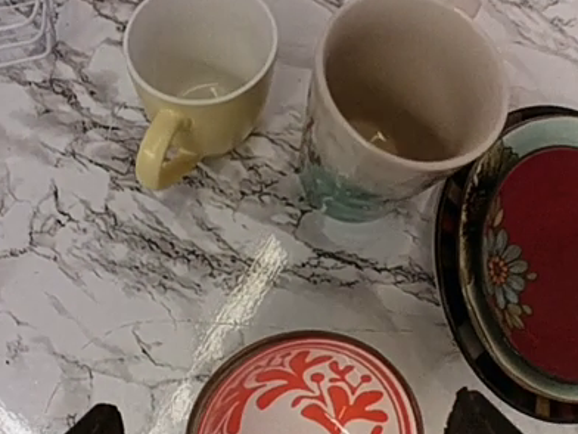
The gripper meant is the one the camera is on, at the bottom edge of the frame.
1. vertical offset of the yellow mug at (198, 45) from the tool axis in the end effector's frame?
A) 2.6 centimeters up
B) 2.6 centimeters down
A
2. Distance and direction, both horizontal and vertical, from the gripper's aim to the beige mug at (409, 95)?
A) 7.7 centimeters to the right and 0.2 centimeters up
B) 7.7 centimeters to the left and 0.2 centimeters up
A
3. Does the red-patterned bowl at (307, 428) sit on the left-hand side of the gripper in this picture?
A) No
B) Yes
A
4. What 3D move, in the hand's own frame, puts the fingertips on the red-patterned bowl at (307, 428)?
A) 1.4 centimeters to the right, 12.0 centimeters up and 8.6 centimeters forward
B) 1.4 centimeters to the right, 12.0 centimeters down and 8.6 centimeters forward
B
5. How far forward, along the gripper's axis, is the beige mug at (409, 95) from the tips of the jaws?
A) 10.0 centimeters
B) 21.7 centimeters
B
